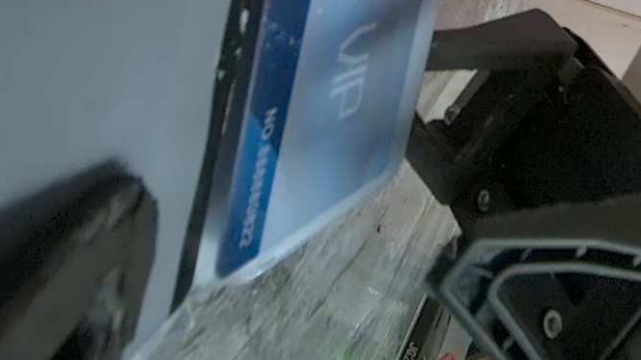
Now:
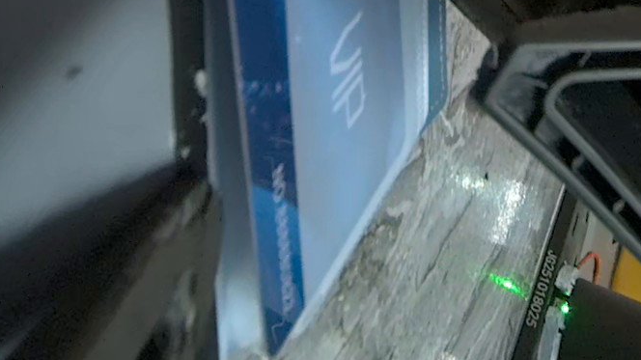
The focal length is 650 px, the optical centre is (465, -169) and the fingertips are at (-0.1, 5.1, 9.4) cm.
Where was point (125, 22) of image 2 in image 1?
out of view
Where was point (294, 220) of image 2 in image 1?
[272, 165]
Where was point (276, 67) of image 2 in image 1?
[286, 22]
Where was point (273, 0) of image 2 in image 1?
out of view
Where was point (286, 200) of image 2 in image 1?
[270, 142]
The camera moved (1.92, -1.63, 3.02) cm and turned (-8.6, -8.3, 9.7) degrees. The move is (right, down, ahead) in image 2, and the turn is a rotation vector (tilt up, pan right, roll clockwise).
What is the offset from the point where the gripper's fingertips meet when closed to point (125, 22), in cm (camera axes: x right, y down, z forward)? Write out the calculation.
Match in image 1: out of view, so can't triangulate
Depth ≈ 8.0 cm
Right of the camera = (x − centre x) × depth ÷ focal length = (125 − 465) × 8.0 ÷ 650 = -4.2 cm
Down from the camera = (y − centre y) × depth ÷ focal length = (22 − (-169)) × 8.0 ÷ 650 = 2.4 cm
From the fingertips = (right, down, depth) − fingertips = (-4.2, 2.4, 8.0) − (-0.1, 5.1, 9.4) = (-4.1, -2.7, -1.4) cm
Between the fingers? no
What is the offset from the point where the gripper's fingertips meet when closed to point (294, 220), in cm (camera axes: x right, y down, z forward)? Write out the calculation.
Match in image 1: (272, 165)
Lens distortion: small
Corrected for the turn = (272, 165) rotated by (8.6, 8.3, -9.7) degrees = (425, 61)
Parallax in y = 61 − 220 = -159 px
Pixels from centre = 61 − (-169) = 230 px
Depth = (focal length × move down − pixels from centre × move ahead) ÷ parallax = (650 × (-1.63) − 230 × 3.02) ÷ (-159) = (-1059.5 − 694.6) ÷ (-159) = -1754.1 ÷ (-159) = 11.0 cm
Right of the camera ≈ -2.9 cm
Down from the camera ≈ 6.1 cm
From the fingertips = (right, down, depth) − fingertips = (-2.9, 6.1, 11.0) − (-0.1, 5.1, 9.4) = (-2.8, 1.0, 1.6) cm
Between the fingers? maybe
